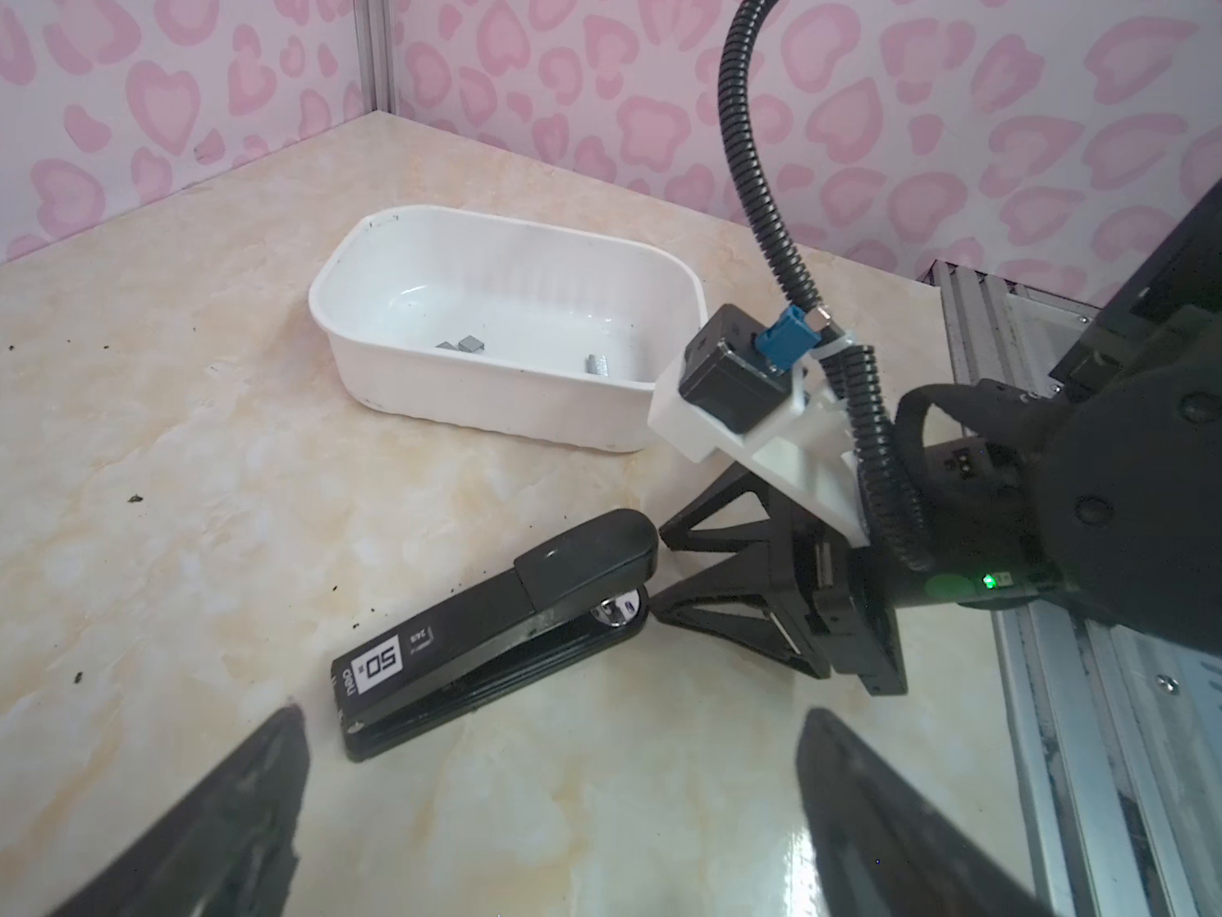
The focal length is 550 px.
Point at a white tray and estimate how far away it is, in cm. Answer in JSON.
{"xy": [433, 275], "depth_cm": 44.6}
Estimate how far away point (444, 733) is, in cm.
23.6
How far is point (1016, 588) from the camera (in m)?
0.189
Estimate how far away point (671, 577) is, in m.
0.300
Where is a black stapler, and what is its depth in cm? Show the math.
Pixel: (565, 603)
Edges: (337, 705), (655, 558)
Span in pixels = √((655 - 337)² + (705 - 558)²) = 350 px
Physical span ≈ 13.7 cm
Depth = focal length × physical span / span in pixels = 550 × 13.7 / 350 = 21.5 cm
